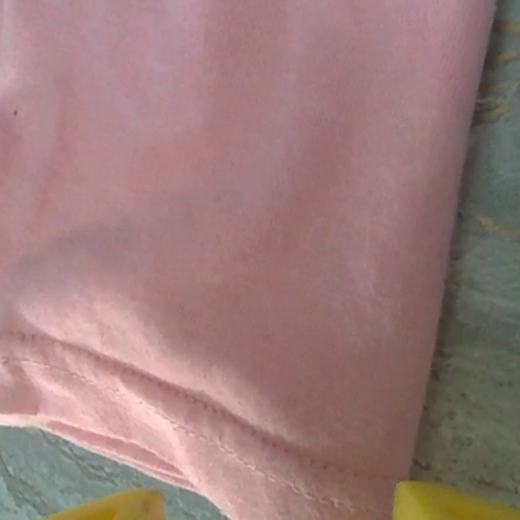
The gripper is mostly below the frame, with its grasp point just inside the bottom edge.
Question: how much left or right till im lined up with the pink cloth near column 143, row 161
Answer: It comes to 2.7 cm left.

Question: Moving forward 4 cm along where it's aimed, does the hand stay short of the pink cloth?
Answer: yep

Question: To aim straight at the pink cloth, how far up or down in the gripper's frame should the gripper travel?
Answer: Nudge it 4.3 cm up.

